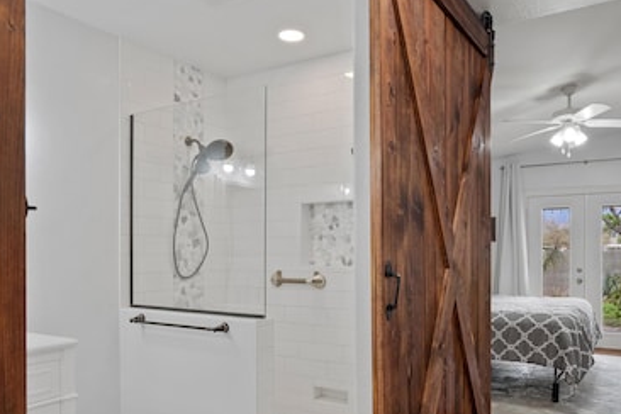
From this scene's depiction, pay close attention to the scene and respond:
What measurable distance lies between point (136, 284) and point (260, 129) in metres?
1.14

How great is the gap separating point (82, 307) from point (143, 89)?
4.48 ft

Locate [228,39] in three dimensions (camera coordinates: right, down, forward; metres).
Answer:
(-0.48, -0.98, 3.30)

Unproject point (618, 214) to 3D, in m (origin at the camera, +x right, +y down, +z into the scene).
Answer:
(4.01, 0.11, 6.74)

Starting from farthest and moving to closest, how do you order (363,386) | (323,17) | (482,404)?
(323,17) → (482,404) → (363,386)

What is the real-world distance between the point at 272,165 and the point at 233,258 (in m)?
0.80

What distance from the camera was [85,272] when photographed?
294cm

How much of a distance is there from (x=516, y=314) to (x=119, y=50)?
12.0 ft

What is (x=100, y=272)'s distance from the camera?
118 inches

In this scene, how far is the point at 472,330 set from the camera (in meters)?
2.49

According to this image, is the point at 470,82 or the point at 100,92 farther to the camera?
the point at 100,92

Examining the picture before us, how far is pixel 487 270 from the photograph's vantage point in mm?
2750

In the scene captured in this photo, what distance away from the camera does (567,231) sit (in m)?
7.05

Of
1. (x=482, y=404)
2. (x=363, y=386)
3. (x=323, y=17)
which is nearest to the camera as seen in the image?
(x=363, y=386)

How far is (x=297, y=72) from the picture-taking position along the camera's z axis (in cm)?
361

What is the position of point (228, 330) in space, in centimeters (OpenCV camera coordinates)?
(-40, 61, 259)

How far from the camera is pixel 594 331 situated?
5036mm

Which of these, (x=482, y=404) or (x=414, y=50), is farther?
(x=482, y=404)

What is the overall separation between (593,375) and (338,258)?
11.7 ft

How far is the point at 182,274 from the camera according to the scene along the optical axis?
3104 mm

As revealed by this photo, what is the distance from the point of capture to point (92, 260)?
9.77 feet

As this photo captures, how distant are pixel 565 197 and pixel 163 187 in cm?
582

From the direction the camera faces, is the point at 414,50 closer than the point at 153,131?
Yes
